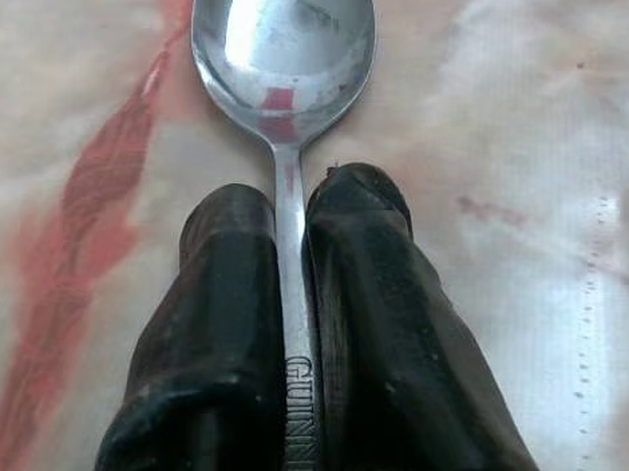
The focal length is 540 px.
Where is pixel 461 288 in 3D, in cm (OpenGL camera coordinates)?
(2.7, -1.0, -10.1)

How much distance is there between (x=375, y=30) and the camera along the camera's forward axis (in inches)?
4.58

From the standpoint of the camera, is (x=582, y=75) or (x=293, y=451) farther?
(x=582, y=75)

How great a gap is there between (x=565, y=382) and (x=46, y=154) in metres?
0.110

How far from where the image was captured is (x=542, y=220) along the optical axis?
108 mm

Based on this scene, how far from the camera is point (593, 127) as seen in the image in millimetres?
119

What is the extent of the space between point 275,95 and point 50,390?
71 millimetres

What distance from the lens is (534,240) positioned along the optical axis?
0.348ft

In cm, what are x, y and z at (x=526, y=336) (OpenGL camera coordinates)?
(3.7, -1.8, -9.7)

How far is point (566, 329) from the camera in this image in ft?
0.319

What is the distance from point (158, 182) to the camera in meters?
0.109

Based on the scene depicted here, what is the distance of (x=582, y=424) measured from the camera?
0.290ft

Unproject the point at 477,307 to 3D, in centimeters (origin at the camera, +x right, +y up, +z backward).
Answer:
(2.9, -1.3, -10.0)

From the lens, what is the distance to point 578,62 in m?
0.127

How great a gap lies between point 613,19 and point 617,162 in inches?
1.49

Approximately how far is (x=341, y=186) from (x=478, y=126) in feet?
0.148

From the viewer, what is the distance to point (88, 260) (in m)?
0.100

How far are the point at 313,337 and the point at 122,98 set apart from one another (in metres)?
0.075

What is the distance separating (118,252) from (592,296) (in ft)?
0.289

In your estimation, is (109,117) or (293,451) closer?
(293,451)

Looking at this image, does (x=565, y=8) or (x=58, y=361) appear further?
(x=565, y=8)
